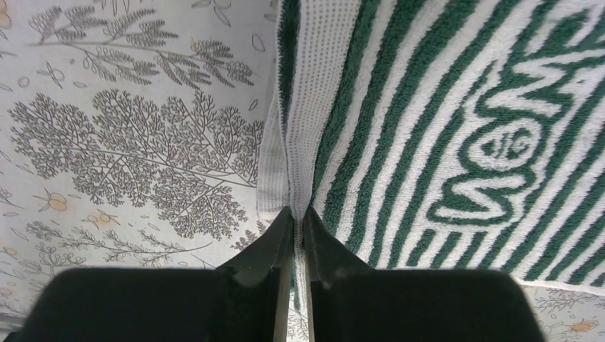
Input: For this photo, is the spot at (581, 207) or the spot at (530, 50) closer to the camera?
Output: the spot at (530, 50)
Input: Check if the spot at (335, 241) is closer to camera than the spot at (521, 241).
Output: yes
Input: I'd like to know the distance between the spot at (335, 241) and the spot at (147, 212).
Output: around 157 millimeters
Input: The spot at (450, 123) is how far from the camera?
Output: around 156 millimeters
